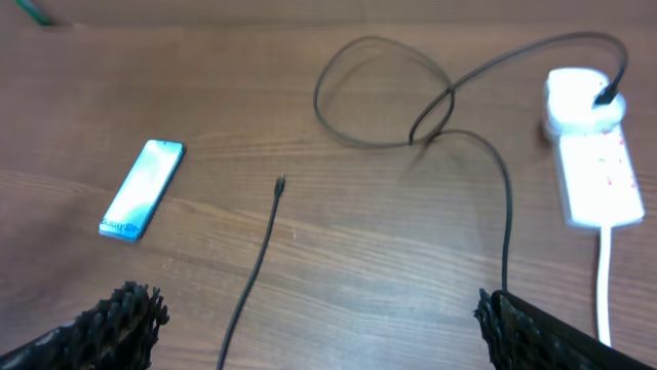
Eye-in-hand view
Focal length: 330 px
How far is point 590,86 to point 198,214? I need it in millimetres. 506
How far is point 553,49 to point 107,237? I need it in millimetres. 691
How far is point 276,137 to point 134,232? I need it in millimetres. 237
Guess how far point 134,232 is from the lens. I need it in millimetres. 457
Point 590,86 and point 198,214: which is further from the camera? point 198,214
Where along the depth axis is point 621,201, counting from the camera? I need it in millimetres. 334
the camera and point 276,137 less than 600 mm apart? yep
